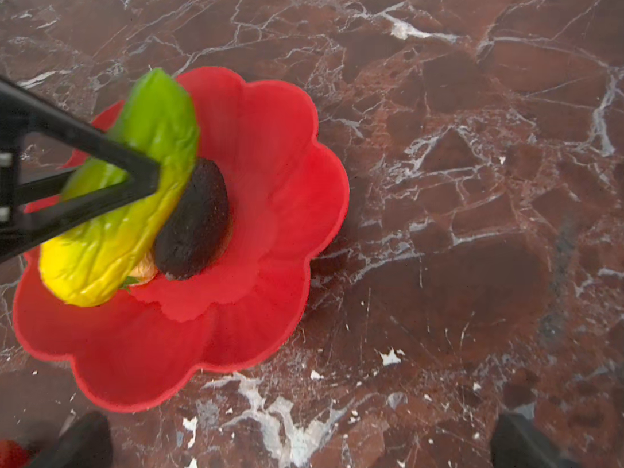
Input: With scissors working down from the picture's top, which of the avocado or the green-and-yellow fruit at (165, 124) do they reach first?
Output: the green-and-yellow fruit
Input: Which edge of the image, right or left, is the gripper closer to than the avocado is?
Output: right
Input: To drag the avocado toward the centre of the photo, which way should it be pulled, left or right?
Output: right
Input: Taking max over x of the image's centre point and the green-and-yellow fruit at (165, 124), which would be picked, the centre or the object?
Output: the centre
